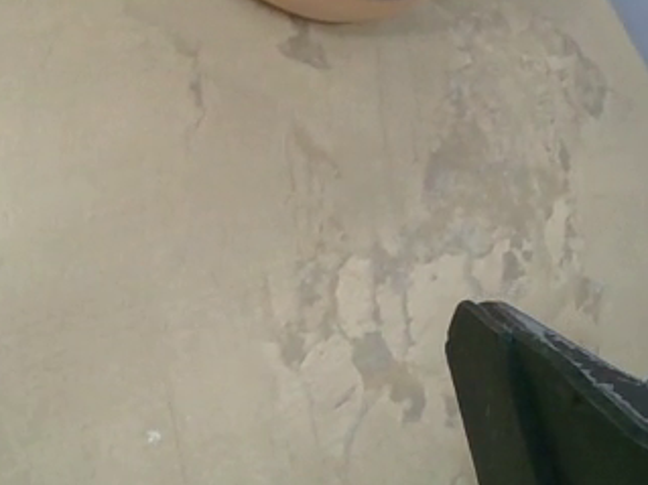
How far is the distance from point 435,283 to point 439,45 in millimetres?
166

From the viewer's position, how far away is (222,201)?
0.396 metres

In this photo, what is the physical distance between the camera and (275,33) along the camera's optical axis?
1.504 ft

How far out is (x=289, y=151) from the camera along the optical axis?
0.432 metres

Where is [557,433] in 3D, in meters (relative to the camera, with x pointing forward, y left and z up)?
(0.109, -0.028, -0.023)

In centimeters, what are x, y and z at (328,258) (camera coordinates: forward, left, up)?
(42.2, -0.1, -0.7)

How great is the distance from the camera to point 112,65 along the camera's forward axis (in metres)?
0.384

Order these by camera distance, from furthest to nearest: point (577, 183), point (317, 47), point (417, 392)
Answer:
point (577, 183), point (317, 47), point (417, 392)

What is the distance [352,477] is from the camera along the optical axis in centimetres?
38.7

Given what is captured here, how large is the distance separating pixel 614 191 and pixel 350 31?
22.8cm

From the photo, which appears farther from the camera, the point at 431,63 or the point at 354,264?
the point at 431,63

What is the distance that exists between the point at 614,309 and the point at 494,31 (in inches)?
7.71

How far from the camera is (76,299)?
33.5 cm

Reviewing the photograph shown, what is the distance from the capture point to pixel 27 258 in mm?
328

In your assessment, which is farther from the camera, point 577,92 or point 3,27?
point 577,92

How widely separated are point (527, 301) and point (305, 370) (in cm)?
16.8

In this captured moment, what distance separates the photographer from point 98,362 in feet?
1.089

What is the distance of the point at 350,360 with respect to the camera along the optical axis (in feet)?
1.344

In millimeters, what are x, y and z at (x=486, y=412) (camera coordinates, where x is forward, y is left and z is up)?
(136, -24, -25)

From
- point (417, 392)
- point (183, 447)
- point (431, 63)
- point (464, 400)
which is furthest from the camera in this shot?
point (431, 63)

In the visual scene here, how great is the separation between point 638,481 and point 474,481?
1.159 feet

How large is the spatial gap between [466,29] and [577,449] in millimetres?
496

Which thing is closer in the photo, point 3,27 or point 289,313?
point 3,27
